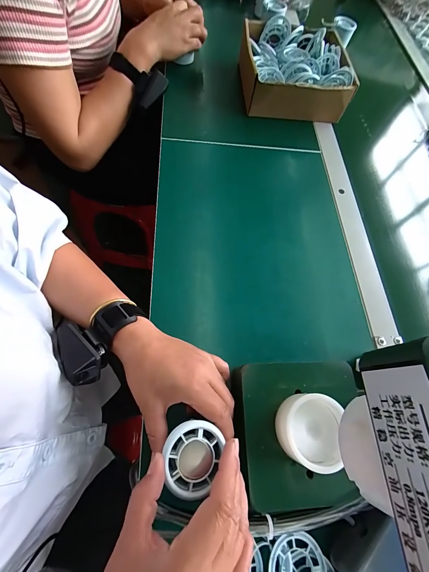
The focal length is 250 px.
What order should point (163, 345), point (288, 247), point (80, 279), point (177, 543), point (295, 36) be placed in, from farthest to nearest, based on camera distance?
point (295, 36)
point (288, 247)
point (80, 279)
point (163, 345)
point (177, 543)

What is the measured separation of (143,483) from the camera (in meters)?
0.189

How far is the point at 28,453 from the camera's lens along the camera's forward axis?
0.202 m

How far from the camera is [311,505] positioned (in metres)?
0.223

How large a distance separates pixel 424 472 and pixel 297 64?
632 millimetres

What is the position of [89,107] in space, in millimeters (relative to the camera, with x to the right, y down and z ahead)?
(-232, -331, 469)

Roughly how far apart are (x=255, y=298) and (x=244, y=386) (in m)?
0.126

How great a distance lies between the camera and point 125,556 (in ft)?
0.545

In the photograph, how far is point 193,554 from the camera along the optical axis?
6.09 inches

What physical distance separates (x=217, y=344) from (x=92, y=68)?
23.16 inches

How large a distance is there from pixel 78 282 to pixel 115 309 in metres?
0.067

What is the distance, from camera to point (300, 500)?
224 millimetres

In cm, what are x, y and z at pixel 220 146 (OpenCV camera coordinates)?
(1.0, -25.2, 45.6)

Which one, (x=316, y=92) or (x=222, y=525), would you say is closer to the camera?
(x=222, y=525)

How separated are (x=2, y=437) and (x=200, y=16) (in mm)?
745

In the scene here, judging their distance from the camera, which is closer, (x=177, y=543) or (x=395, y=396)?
(x=395, y=396)

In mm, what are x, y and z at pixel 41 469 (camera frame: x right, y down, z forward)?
(-158, 167, 230)

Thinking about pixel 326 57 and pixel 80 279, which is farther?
pixel 326 57

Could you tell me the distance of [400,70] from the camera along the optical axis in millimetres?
1099

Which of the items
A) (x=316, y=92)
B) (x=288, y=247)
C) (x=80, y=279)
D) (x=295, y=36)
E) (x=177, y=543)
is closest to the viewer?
(x=177, y=543)

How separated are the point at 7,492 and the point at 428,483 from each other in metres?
0.258

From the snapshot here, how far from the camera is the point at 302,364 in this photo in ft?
0.886

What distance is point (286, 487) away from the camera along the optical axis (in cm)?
22.6
